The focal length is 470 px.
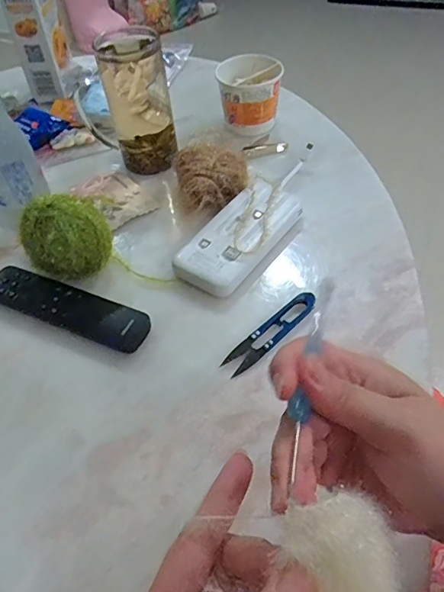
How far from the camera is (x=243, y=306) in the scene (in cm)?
41.4

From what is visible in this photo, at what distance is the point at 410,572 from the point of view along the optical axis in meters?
0.273

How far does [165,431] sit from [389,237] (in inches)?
11.19

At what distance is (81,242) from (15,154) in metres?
0.152

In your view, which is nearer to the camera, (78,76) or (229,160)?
(229,160)

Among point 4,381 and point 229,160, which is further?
point 229,160

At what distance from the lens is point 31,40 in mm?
636

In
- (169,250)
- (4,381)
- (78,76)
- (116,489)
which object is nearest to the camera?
(116,489)

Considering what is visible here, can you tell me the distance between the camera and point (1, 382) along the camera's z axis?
390mm

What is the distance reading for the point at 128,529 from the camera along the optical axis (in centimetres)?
30.6

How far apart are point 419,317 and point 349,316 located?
0.057 metres

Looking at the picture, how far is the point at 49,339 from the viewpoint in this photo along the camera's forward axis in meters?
0.410

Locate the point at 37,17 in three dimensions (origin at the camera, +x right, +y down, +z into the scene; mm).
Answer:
(-245, -369, 620)

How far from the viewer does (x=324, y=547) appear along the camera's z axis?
180 mm

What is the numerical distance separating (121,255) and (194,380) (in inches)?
6.47

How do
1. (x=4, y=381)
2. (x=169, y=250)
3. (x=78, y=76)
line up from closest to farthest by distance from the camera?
(x=4, y=381) < (x=169, y=250) < (x=78, y=76)

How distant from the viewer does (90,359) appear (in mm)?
394

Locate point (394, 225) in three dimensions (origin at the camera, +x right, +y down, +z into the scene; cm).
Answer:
(17.4, -7.1, 47.3)

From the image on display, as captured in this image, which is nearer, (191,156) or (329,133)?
(191,156)

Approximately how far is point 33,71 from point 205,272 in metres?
0.457

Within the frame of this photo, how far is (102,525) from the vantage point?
0.310m

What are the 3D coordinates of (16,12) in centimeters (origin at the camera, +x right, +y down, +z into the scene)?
(-27.1, -37.3, 61.7)

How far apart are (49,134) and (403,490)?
1.893ft
